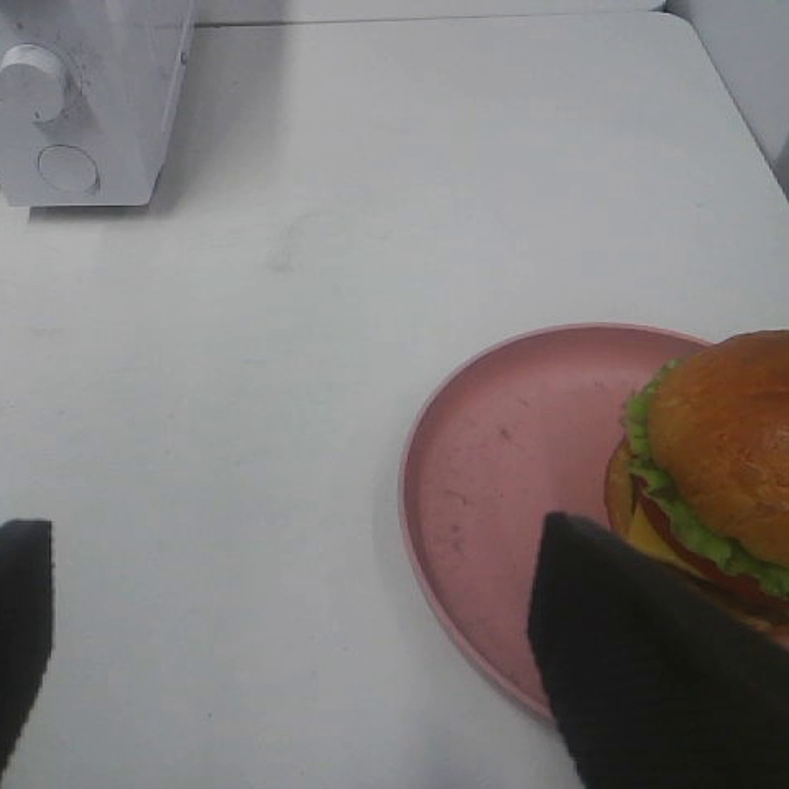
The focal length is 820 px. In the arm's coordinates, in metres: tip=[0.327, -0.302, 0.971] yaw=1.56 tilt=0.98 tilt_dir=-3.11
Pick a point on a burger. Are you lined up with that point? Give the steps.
Burger: at (732, 466)
Spot straight below the gripper: below the picture
Offset right in the picture ≈ 0.138 m
Offset up in the picture ≈ 0.082 m
Picture right, in the arm's axes = (cos(yaw), sin(yaw)) = (cos(1.56), sin(1.56)) = (0.011, 1.000)
Picture up, in the arm's axes = (-sin(yaw), cos(yaw)) = (-1.000, 0.011)
Move = offset right × picture right + offset up × picture up = 0.138 × (0.011, 1.000) + 0.082 × (-1.000, 0.011) = (-0.080, 0.139) m
New position = tip + move = (0.327, -0.302) + (-0.080, 0.139) = (0.247, -0.163) m
Distance to move = √((-0.080)² + 0.139²) = 0.160 m
Lined up (within 0.02 m)? 0.160 ≥ 0.02, so no
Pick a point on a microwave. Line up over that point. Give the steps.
Microwave: at (48, 99)
Spot straight below the gripper: below the picture
Offset right in the picture ≈ -0.136 m
Offset up in the picture ≈ 0.332 m
Picture right, in the arm's axes = (cos(yaw), sin(yaw)) = (cos(1.56), sin(1.56)) = (0.011, 1.000)
Picture up, in the arm's axes = (-sin(yaw), cos(yaw)) = (-1.000, 0.011)
Move = offset right × picture right + offset up × picture up = -0.136 × (0.011, 1.000) + 0.332 × (-1.000, 0.011) = (-0.333, -0.132) m
New position = tip + move = (0.327, -0.302) + (-0.333, -0.132) = (-0.006, -0.434) m
Distance to move = √((-0.333)² + (-0.132)²) = 0.358 m
Lined up before moving (within 0.02 m)? 0.358 ≥ 0.02, so no
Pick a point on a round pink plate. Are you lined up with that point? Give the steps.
Round pink plate: at (498, 477)
Spot straight below the gripper: below the picture
Offset right in the picture ≈ 0.090 m
Offset up in the picture ≈ 0.135 m
Picture right, in the arm's axes = (cos(yaw), sin(yaw)) = (cos(1.56), sin(1.56)) = (0.011, 1.000)
Picture up, in the arm's axes = (-sin(yaw), cos(yaw)) = (-1.000, 0.011)
Move = offset right × picture right + offset up × picture up = 0.090 × (0.011, 1.000) + 0.135 × (-1.000, 0.011) = (-0.134, 0.091) m
New position = tip + move = (0.327, -0.302) + (-0.134, 0.091) = (0.193, -0.211) m
Distance to move = √((-0.134)² + 0.091²) = 0.162 m
Lined up (within 0.02 m)? 0.162 ≥ 0.02, so no
